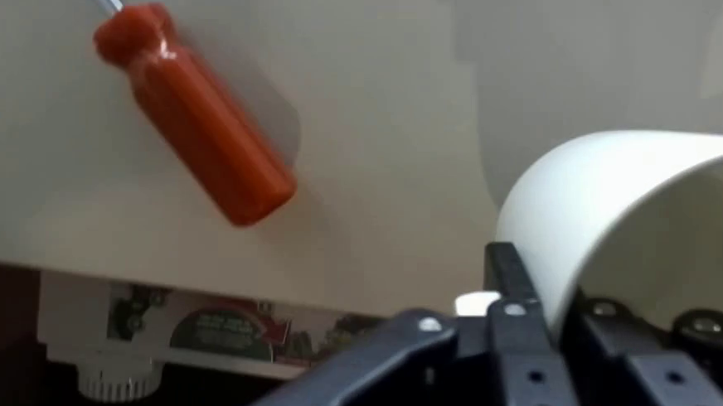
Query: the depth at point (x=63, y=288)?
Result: ~44.6 cm
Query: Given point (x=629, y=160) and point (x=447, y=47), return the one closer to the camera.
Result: point (x=629, y=160)
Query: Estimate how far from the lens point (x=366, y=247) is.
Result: ~26.2 cm
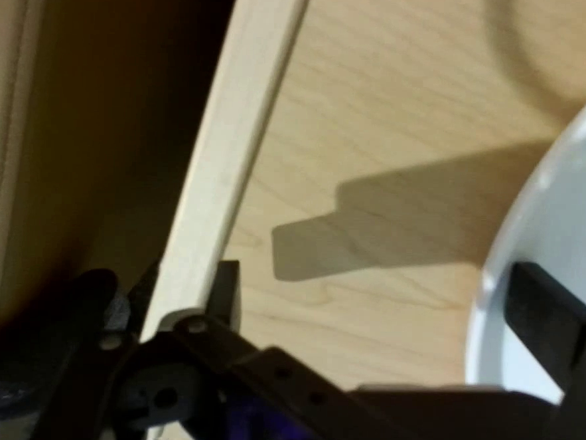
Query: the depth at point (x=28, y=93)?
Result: ~20.1 cm
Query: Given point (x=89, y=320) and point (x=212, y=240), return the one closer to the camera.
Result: point (x=212, y=240)
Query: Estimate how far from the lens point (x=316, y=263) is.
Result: ~16.7 cm
